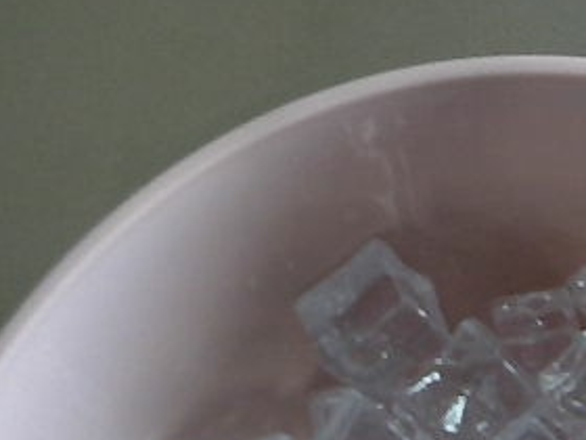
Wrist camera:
- how far behind point 436,244, depth-wise, is point 170,38? Round it.
- Roughly 6cm.
- Let me check the distance from point 15,227 to point 124,72. Round it.
- Roughly 5cm.
- What is the direct line distance between point 181,45 and point 105,166? Round it.
- Roughly 4cm.
- Taking 16cm as the threshold, is point 124,72 beyond it from the camera? (yes/no)
- Yes.
- Q: distance between point 476,26 and point 436,244? Round it.
- Roughly 8cm.
- depth of point 476,26
Round it.
- Roughly 26cm.
